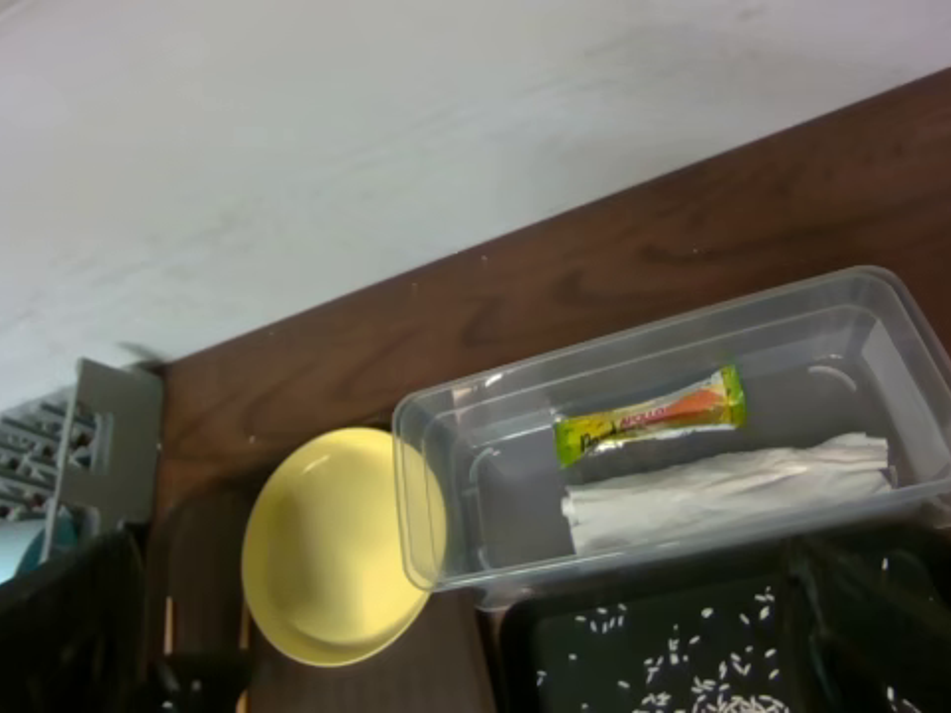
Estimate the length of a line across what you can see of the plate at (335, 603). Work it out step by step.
Actual span ~ 18.3 cm
Opposite edges: (302, 446), (352, 663)
Span in pixels = sqrt((352 - 302)**2 + (663 - 446)**2) = 223 px
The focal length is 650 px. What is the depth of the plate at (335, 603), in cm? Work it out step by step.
Distance = focal length * actual span / span in pixels = 650 * 18.3 / 223 = 53.3 cm
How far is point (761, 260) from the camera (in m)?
0.499
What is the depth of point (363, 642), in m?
0.490
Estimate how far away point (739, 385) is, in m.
0.444
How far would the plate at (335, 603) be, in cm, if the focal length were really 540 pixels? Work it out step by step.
Distance = focal length * actual span / span in pixels = 540 * 18.3 / 223 = 44.3 cm
